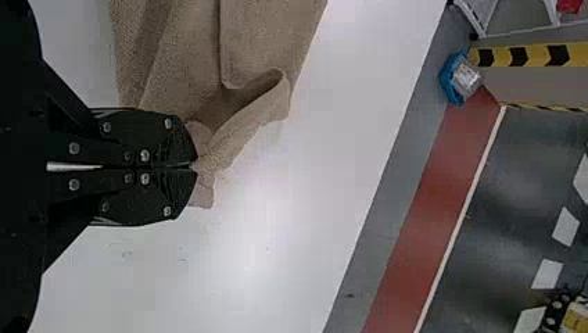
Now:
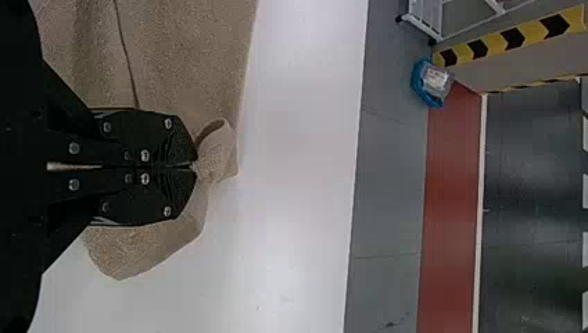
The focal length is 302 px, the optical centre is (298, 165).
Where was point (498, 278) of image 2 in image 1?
[457, 280]
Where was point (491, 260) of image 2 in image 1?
[456, 262]
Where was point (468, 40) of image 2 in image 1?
[511, 45]
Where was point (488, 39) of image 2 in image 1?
[532, 50]
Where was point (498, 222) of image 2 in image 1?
[474, 230]
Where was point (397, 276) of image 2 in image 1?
[369, 255]
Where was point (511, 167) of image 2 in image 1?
[503, 183]
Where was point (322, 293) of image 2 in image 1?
[328, 255]
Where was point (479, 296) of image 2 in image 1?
[435, 291]
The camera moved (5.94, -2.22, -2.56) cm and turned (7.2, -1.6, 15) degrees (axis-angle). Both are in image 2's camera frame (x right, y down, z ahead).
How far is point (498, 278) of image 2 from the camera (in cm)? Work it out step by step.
Match in image 1: (457, 280)
Lens distortion: small
With the camera's turn undone = (457, 280) rotated by (-7.2, 1.6, -15) degrees = (507, 277)
Parallax in x = 507 - 498 = 9 px, too small to triangulate
Depth by eye: about 277.0 cm
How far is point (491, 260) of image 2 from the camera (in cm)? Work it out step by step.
Match in image 1: (456, 262)
Lens distortion: small
With the camera's turn undone = (456, 262) rotated by (-7.2, 1.6, -15) degrees = (500, 258)
Parallax in x = 500 - 491 = 9 px, too small to triangulate
Depth by eye: about 269.3 cm
